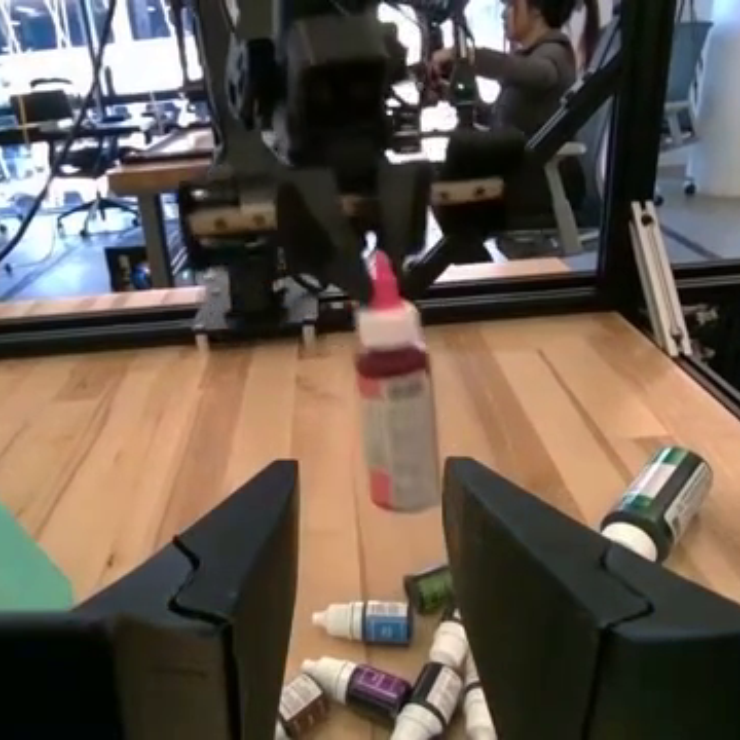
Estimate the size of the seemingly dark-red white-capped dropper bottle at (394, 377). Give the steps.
Physical span ~ 11.9 cm
Endpoints: (382, 253), (407, 511)
Span in the image = sqrt((407 - 382)**2 + (511 - 253)**2) = 259 px
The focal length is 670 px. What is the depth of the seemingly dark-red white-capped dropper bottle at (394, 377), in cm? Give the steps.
Distance = focal length * physical span / span in the image = 670 * 11.9 / 259 = 30.8 cm
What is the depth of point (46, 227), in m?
4.636
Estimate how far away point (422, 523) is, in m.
0.398
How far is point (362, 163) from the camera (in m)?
0.347
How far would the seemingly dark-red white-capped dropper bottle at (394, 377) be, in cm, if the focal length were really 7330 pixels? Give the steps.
Distance = focal length * physical span / span in the image = 7330 * 11.9 / 259 = 336.8 cm
